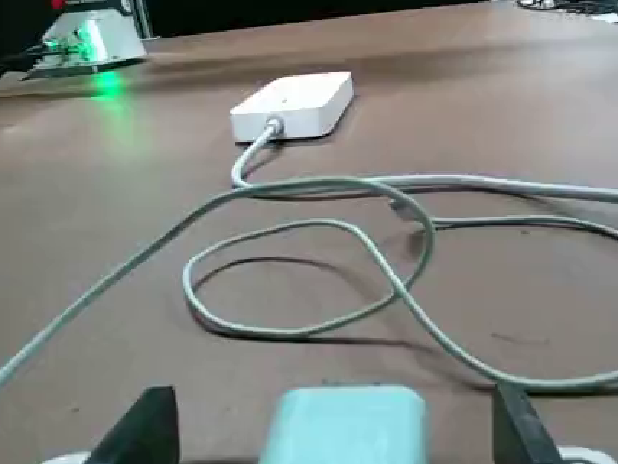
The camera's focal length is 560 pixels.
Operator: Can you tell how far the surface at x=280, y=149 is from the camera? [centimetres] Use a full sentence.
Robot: The distance from the camera to the surface at x=280, y=149 is 46 cm.
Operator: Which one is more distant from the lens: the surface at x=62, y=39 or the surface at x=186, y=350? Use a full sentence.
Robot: In this photo, of the surface at x=62, y=39 and the surface at x=186, y=350, the more distant one is the surface at x=62, y=39.
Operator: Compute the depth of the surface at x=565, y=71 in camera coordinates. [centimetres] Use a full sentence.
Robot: The range from the camera to the surface at x=565, y=71 is 60 cm.
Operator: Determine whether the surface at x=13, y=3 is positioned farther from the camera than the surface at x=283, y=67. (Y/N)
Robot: Y.
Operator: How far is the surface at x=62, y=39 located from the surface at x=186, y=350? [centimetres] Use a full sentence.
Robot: Going straight from the surface at x=62, y=39 to the surface at x=186, y=350 covers 109 cm.
